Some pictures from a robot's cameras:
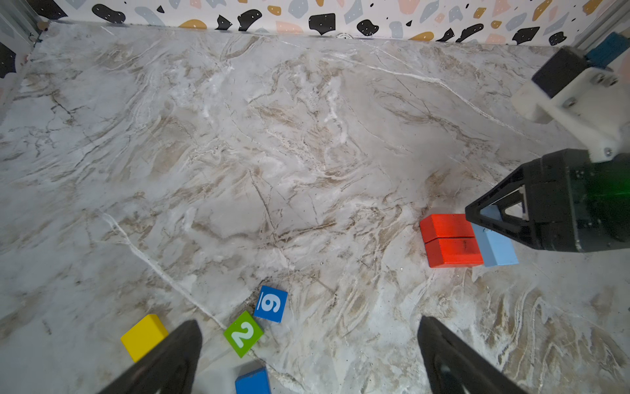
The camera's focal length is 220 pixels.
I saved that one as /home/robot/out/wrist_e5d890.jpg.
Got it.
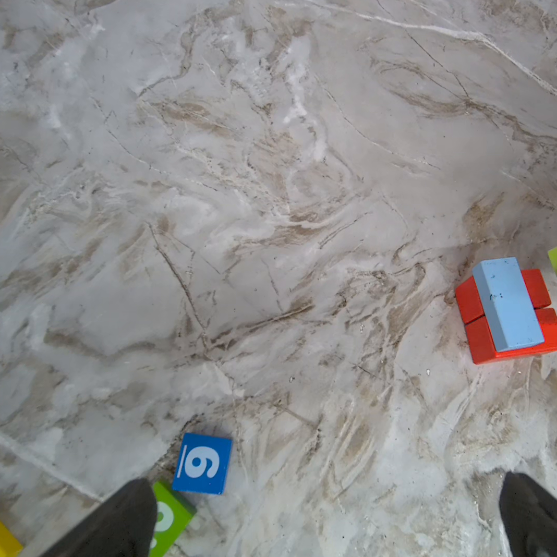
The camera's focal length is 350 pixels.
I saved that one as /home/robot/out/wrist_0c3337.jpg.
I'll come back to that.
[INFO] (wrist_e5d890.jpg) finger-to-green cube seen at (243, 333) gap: 165 millimetres
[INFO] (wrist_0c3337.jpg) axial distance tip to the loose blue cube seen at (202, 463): 91 millimetres
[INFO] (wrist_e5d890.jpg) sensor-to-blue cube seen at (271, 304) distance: 240 millimetres
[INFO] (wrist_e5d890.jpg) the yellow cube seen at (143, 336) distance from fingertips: 215 millimetres
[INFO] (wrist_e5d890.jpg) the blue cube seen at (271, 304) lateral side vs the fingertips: left
